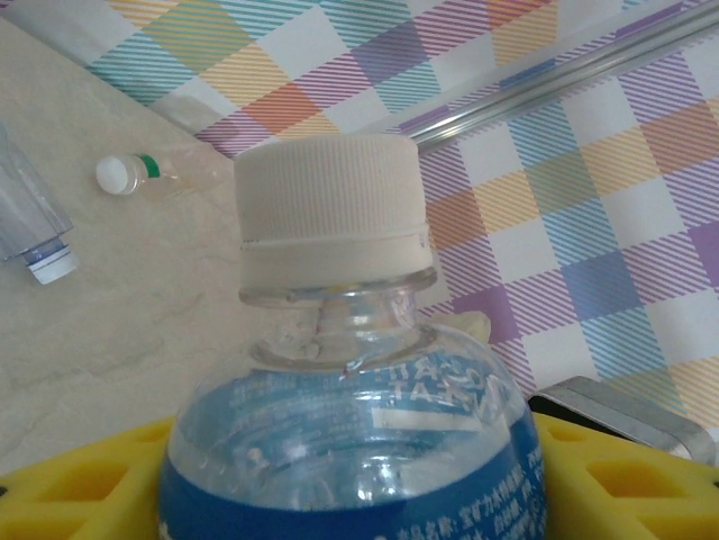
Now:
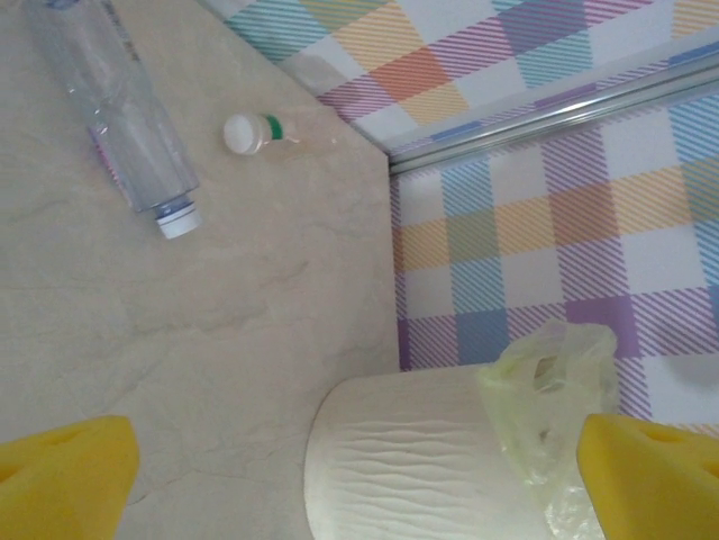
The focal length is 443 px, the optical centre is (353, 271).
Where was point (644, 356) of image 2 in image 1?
[522, 335]
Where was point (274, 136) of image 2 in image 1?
[151, 174]
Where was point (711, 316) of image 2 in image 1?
[567, 292]
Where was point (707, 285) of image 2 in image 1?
[559, 266]
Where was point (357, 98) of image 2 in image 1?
[236, 133]
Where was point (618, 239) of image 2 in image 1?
[486, 237]
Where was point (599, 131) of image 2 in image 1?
[457, 145]
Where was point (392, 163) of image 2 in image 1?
hidden
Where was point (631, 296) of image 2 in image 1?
[505, 285]
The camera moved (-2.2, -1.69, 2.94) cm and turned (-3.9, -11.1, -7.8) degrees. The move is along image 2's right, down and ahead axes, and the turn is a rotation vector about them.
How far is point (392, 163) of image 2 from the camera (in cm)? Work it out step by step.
In image 1: hidden, so can't triangulate
Depth: about 83.5 cm
